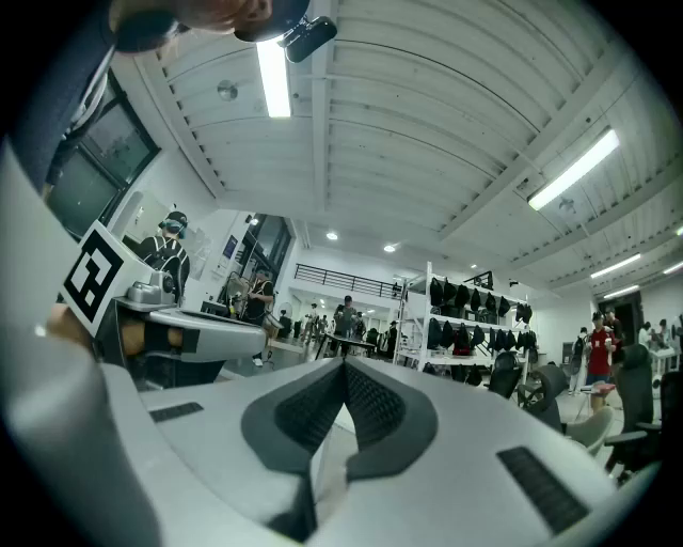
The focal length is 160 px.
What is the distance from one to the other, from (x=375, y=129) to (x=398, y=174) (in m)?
0.607

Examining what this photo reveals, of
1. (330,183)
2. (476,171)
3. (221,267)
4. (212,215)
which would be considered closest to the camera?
(476,171)

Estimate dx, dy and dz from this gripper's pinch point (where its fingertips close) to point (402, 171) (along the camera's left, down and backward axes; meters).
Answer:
(-0.695, -1.270, -1.527)

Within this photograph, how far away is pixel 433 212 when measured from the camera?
2.092 metres

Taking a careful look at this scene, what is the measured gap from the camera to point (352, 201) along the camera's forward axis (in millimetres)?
2280

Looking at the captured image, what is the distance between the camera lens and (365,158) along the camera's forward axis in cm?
158.8

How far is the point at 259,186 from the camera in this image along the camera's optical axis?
2268 millimetres

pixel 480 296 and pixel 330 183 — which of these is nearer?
pixel 480 296

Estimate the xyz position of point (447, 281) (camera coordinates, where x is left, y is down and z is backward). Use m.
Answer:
(-1.115, 0.064, -1.562)

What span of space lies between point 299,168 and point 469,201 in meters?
2.294

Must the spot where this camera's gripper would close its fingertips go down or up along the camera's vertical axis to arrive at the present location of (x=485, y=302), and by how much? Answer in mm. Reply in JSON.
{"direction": "down", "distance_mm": 281}

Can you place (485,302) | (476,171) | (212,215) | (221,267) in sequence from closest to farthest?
(476,171) < (485,302) < (212,215) < (221,267)

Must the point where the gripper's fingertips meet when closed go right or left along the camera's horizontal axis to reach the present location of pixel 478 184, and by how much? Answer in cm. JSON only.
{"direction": "right", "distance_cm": 160.7}

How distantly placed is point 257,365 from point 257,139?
3.139 metres

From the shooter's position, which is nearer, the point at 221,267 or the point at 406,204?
the point at 406,204

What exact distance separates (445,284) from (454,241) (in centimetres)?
150.8

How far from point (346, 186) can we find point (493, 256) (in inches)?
124.67

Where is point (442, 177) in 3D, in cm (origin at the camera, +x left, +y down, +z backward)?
(-115.5, -114.9, -155.3)

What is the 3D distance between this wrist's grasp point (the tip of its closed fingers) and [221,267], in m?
3.775

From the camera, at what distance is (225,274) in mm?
3042

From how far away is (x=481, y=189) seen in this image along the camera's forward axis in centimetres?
147.7

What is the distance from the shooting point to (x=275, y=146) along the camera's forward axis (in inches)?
61.96

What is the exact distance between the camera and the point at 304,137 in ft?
4.703

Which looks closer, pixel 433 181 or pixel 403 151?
pixel 403 151

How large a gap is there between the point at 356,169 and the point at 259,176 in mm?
1495

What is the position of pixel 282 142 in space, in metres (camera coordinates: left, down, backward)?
(0.725, -1.563, -1.511)

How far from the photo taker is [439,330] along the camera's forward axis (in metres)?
1.345
